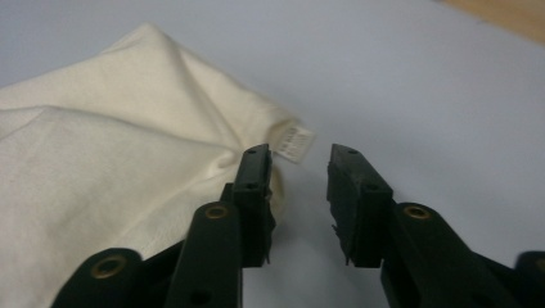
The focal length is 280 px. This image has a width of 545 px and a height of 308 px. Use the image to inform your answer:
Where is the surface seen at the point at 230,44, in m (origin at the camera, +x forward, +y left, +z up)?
(0.176, 0.026, 0.069)

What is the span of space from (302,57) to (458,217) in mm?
120

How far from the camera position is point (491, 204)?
0.435ft

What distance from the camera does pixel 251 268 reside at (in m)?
0.122

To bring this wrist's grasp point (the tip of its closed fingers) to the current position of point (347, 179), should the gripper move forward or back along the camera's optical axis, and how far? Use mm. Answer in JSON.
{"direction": "back", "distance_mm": 30}

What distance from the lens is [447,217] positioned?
0.428 ft

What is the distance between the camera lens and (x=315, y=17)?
0.185 meters

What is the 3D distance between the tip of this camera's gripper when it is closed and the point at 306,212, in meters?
0.030

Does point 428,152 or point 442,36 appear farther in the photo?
point 442,36

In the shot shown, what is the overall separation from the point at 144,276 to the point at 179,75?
117 millimetres

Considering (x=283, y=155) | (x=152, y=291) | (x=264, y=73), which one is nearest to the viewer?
(x=152, y=291)

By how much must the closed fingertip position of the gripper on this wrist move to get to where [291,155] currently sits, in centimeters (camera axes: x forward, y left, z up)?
(3.2, -0.1, 0.5)

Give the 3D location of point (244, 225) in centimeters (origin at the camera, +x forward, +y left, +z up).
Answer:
(7.7, 0.7, -2.0)

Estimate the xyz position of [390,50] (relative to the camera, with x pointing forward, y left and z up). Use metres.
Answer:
(0.173, -0.073, 0.064)

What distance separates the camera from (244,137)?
0.144 m

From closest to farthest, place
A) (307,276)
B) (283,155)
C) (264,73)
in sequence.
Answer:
(307,276)
(283,155)
(264,73)

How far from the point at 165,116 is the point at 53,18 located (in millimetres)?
124

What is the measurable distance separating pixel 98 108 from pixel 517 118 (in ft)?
0.748

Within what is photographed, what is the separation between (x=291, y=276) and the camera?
0.396 ft

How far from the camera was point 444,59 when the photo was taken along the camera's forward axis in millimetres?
170

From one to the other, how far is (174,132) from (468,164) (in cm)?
15.2

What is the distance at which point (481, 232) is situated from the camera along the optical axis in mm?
127

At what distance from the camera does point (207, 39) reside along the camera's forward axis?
177 mm

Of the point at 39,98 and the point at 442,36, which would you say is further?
the point at 442,36

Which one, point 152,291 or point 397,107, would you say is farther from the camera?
point 397,107

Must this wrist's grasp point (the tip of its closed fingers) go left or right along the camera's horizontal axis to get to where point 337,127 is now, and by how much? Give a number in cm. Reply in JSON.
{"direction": "right", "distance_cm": 2.6}

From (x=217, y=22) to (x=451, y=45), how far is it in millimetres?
150
